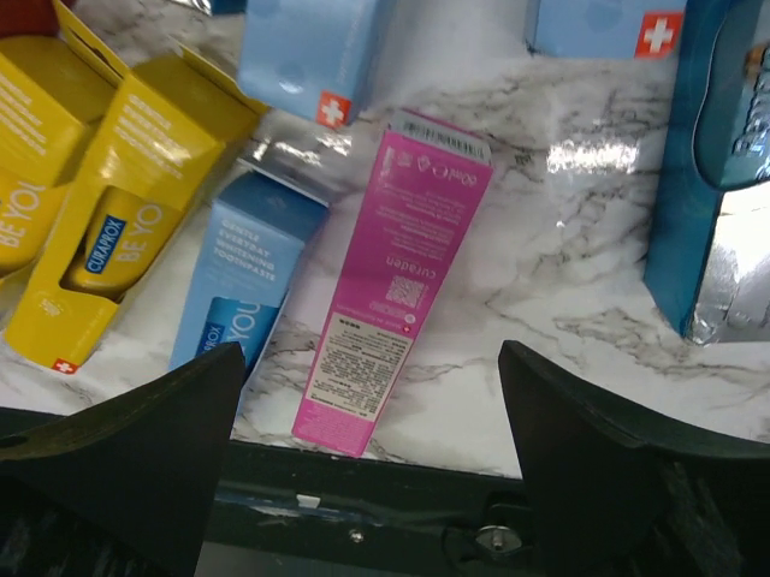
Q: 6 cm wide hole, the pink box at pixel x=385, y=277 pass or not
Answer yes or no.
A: yes
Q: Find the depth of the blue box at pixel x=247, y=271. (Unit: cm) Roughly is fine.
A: roughly 18 cm
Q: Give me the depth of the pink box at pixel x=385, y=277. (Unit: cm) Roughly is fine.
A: roughly 17 cm
